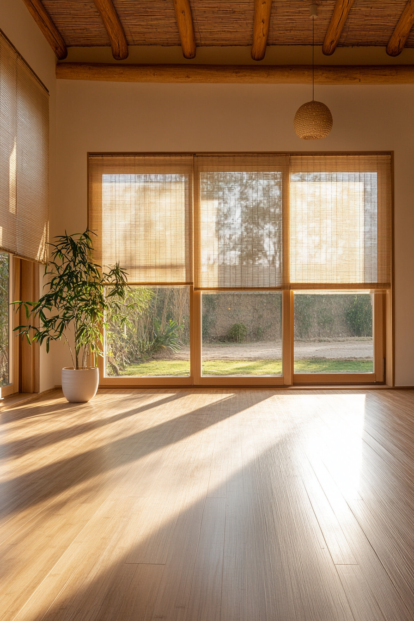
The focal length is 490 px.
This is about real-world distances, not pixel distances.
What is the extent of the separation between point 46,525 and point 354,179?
4619 millimetres

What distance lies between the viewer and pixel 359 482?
2.43m

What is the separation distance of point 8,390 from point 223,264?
2482 millimetres

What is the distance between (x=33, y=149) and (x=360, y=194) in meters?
3.36

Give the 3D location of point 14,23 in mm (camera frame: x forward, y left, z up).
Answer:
(4137, 1627, 2418)

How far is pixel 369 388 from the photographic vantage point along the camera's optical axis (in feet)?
17.3

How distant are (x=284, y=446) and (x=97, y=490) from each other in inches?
49.6

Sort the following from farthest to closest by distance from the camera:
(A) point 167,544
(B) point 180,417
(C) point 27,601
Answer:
1. (B) point 180,417
2. (A) point 167,544
3. (C) point 27,601

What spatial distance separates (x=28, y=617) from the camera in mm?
1349

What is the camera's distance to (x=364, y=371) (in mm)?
5449

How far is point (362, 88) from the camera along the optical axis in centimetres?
531

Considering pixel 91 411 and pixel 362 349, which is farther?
pixel 362 349

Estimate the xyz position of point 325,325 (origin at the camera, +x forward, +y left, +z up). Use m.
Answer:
(5.38, -1.29, -0.17)

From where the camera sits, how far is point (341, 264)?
5273 millimetres

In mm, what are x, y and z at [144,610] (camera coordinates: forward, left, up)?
(1390, 177, -850)

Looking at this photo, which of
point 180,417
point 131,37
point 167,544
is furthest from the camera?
point 131,37

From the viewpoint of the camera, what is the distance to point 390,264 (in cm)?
529

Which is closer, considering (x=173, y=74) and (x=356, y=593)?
(x=356, y=593)

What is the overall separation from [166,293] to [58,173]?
1.73 m

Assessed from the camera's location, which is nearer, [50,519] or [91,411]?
[50,519]

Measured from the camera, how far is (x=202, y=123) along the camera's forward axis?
17.3 ft

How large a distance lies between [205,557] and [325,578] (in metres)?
0.41

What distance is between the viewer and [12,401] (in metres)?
4.50
